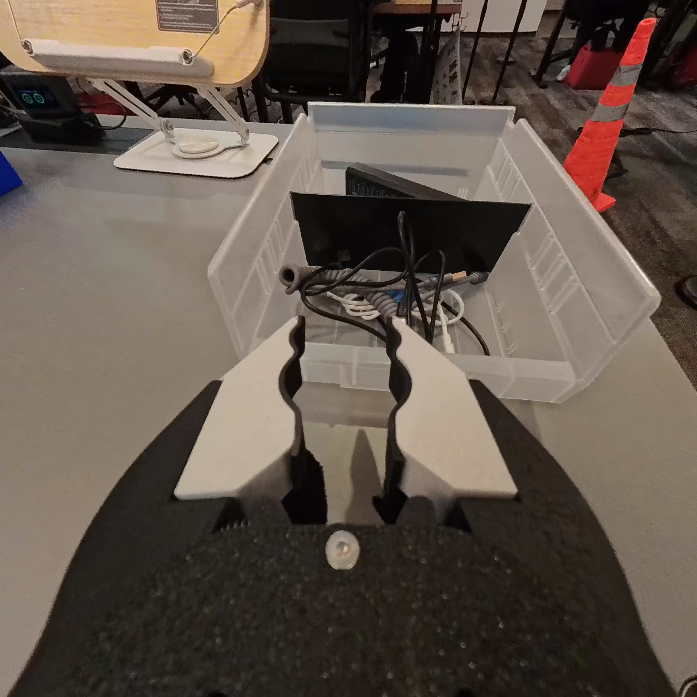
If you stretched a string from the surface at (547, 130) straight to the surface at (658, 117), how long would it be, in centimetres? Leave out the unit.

108.2

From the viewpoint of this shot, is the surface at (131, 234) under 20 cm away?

nope

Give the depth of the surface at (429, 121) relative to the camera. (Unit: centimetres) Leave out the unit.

30.8

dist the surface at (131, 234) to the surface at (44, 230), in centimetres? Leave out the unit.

10.8

